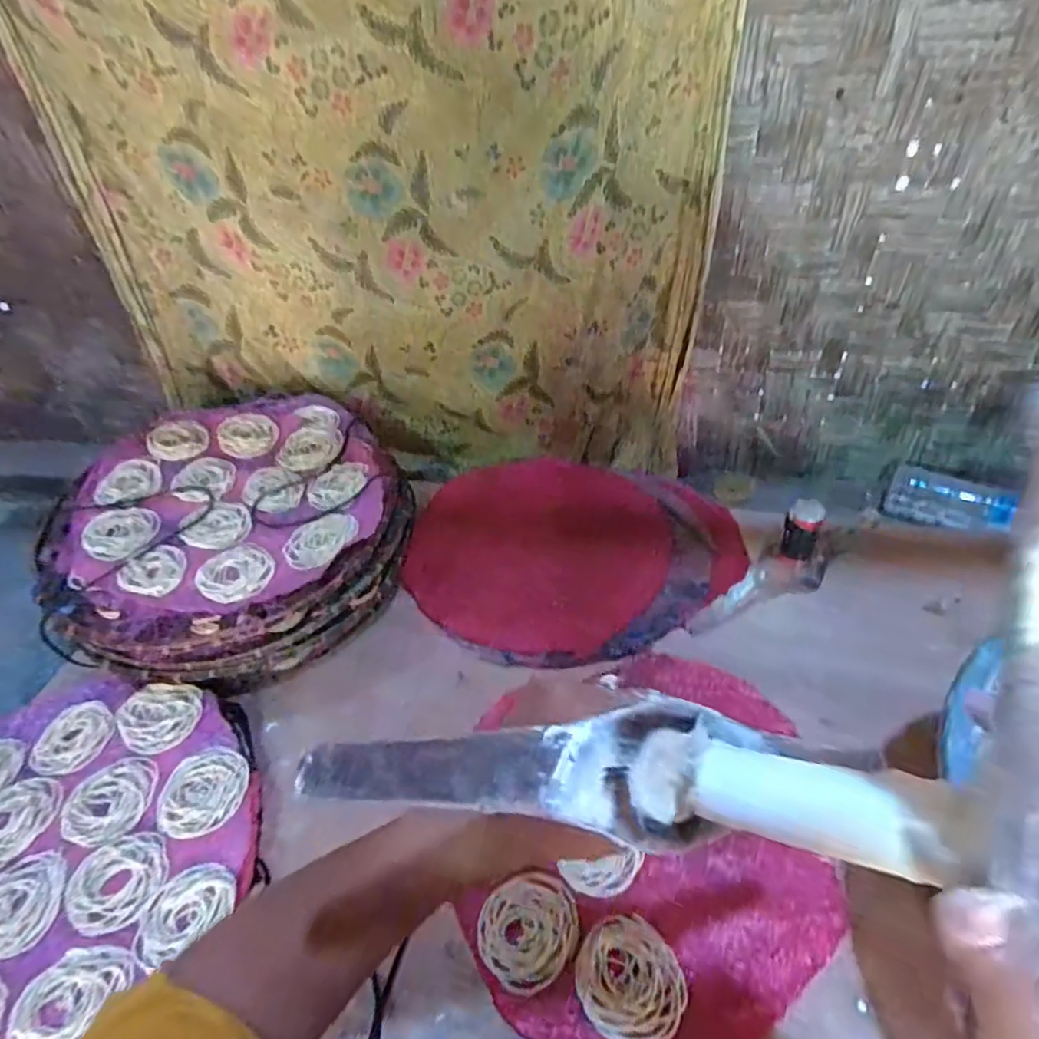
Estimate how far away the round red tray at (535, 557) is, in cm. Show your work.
Edge pixels: (405, 555), (671, 554)
True size ~ 35.3 cm
Size in pixels = sqrt((671 - 405)**2 + (555 - 554)**2) = 266 px
Focal length ~ 620 px
Depth = focal length * true size / size in pixels = 620 * 35.3 / 266 = 82.3 cm
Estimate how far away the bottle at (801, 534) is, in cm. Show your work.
Edge pixels: (810, 499), (793, 561)
True size ~ 7.3 cm
Size in pixels = sqrt((810 - 793)**2 + (561 - 499)**2) = 64 px
Depth = focal length * true size / size in pixels = 620 * 7.3 / 64 = 70.7 cm
